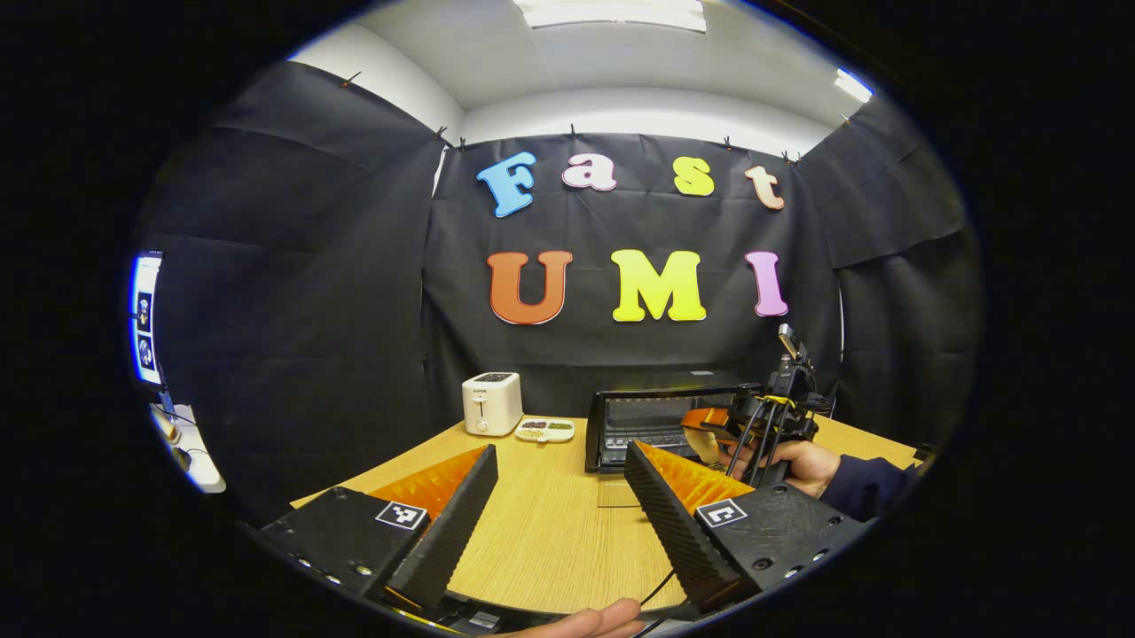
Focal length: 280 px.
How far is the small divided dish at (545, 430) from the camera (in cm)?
67.0
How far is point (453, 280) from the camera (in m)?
0.927
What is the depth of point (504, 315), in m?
0.934
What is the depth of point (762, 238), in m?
0.879
